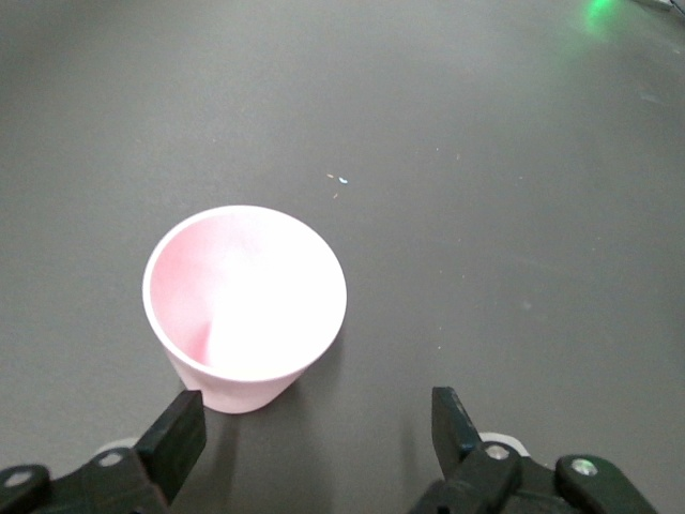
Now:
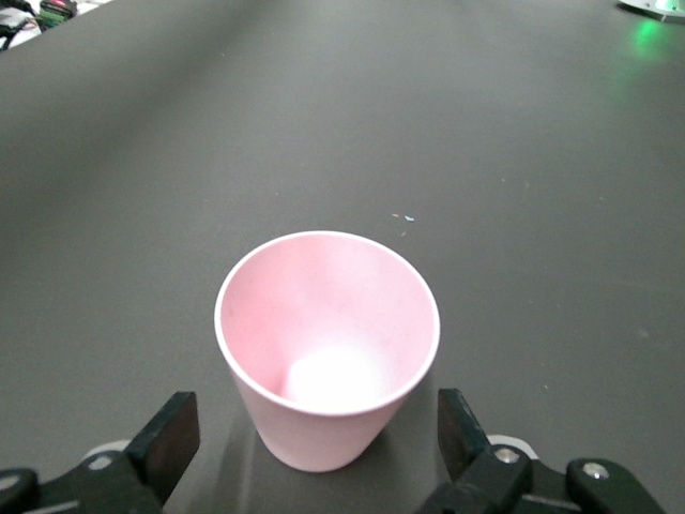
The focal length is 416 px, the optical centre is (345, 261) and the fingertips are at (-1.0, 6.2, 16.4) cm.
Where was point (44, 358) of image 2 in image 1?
out of view
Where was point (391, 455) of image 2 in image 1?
[301, 399]
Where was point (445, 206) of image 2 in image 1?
[379, 170]
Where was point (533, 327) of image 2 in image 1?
[438, 294]
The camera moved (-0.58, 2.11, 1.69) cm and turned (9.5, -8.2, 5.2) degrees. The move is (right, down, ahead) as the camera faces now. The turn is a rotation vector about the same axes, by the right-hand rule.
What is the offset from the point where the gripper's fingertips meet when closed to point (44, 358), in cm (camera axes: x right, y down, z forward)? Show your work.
Same point in image 1: out of view, so can't triangulate
Estimated depth ≈ 20.2 cm
Right of the camera ≈ -14.8 cm
Down from the camera ≈ 4.7 cm
Offset = (right, down, depth) - fingertips = (-14.8, 4.7, 20.2) - (-1.0, 6.2, 16.4) = (-13.8, -1.5, 3.8) cm
Would closing now pinch that exact spot? no
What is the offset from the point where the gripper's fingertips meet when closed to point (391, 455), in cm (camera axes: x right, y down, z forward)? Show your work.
Same point in image 1: (301, 399)
Lens distortion: small
Corrected for the turn = (301, 399) rotated by (-9.5, 8.2, -5.2) degrees = (377, 481)
Shift in y = 481 - 455 = 26 px
Pixels from centre = 481 - 261 = 220 px
Depth = (focal length · move down - pixels from centre · move ahead) / shift = (416 · 2.11 - 220 · 1.69) / 26 = (877.76 - 371.8) / 26 = 505.96 / 26 = 19.5 cm
Right of the camera = (x - centre x) · depth / focal length = (391 - 345) · 19.5 / 416 = 2.2 cm
Down from the camera = (y - centre y) · depth / focal length = (455 - 261) · 19.5 / 416 = 9.1 cm
Offset = (right, down, depth) - fingertips = (2.2, 9.1, 19.5) - (-1.0, 6.2, 16.4) = (3.2, 2.9, 3.1) cm
Would closing now pinch that exact spot? no
